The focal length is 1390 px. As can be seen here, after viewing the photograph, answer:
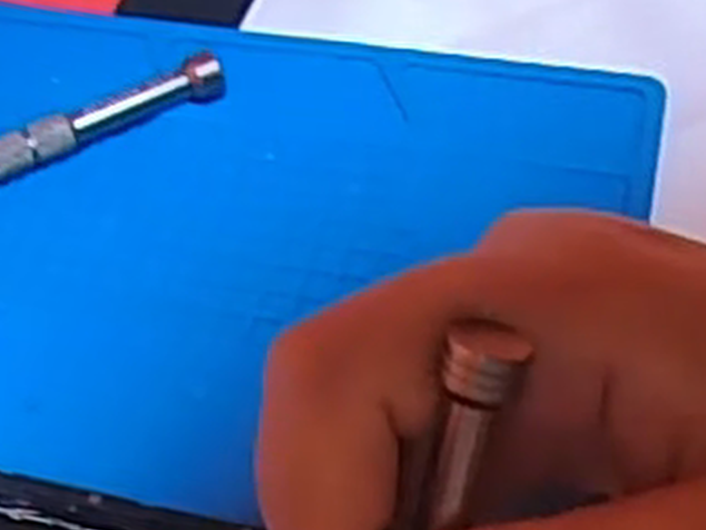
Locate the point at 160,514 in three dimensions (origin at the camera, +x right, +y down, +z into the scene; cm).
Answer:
(-3.8, 5.0, 27.5)

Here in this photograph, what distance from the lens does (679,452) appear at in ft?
0.66

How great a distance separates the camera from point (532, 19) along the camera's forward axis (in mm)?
376

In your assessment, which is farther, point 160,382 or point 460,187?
point 460,187

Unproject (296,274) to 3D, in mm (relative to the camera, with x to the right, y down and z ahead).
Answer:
(-13, 2, 318)

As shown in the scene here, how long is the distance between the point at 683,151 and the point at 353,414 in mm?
183

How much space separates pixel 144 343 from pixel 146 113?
7.0 cm

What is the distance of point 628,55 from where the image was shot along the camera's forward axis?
359 mm

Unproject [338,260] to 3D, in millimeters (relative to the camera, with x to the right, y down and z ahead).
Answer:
(-3, -1, 321)

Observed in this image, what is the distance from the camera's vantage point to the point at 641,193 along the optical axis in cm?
33.3

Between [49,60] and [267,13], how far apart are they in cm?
6.5

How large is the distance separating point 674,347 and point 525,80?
0.17 m

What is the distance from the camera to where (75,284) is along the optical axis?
0.32 m

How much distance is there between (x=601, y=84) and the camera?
353 mm

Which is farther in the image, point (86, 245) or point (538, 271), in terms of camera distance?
point (86, 245)

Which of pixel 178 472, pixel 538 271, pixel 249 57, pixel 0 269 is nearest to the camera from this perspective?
pixel 538 271

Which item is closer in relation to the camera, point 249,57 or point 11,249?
point 11,249

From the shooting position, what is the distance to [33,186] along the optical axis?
337 mm

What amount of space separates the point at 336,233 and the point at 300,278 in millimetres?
16

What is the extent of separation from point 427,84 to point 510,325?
0.575 ft

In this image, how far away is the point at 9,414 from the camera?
0.957 feet

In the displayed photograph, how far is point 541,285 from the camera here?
0.19 metres

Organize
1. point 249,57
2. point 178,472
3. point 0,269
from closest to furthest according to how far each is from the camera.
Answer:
point 178,472 → point 0,269 → point 249,57
